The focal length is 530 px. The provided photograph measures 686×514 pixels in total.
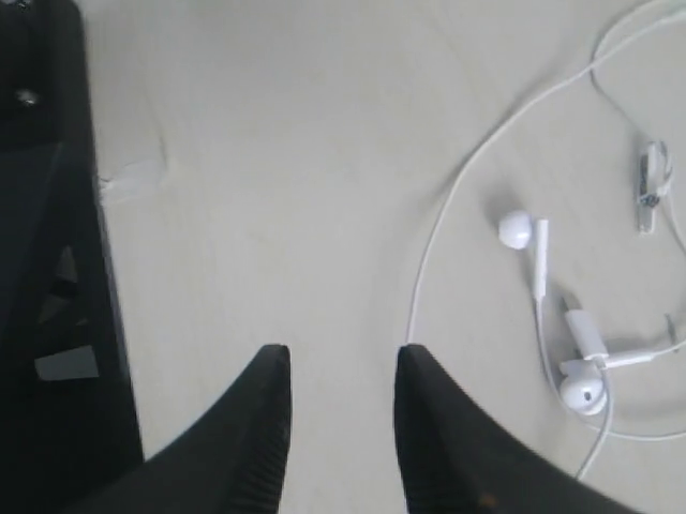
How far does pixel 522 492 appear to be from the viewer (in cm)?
6.5

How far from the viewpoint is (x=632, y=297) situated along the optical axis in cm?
19.9

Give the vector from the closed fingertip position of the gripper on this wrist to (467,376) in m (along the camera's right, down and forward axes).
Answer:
(0.048, 0.021, 0.087)

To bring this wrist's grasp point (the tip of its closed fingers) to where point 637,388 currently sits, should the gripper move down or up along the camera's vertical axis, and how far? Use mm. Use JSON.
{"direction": "down", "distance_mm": 21}

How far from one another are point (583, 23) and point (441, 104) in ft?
0.234

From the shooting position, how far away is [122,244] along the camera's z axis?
0.908ft

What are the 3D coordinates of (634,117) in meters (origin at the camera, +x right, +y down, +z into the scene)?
(0.121, -0.049, 0.220)

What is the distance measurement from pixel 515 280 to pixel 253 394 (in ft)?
0.488

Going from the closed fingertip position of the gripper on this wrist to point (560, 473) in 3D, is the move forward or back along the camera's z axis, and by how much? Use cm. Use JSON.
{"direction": "back", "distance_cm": 4.9}

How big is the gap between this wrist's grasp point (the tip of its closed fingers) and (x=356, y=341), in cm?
10.5

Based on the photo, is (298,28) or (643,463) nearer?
(643,463)

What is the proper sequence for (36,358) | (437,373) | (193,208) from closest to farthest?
(437,373)
(193,208)
(36,358)

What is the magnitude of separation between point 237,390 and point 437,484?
37mm

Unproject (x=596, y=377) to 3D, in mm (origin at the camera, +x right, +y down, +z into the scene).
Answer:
(91, 51, 191)

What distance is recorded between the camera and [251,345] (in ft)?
0.779

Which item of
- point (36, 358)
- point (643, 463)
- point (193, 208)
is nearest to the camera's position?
point (643, 463)

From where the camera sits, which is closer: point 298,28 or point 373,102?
point 373,102

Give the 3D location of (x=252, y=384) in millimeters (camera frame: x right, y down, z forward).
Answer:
(-16, 27, 95)

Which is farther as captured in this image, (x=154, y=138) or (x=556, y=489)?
(x=154, y=138)

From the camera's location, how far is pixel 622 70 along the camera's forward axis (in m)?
0.228

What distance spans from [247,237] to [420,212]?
85mm

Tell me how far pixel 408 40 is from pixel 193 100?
0.396ft

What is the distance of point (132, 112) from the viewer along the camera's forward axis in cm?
30.3

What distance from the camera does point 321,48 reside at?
27.8 cm

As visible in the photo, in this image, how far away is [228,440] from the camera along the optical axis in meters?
0.078

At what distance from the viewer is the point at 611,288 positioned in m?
0.202

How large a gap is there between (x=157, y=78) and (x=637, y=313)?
0.882 ft
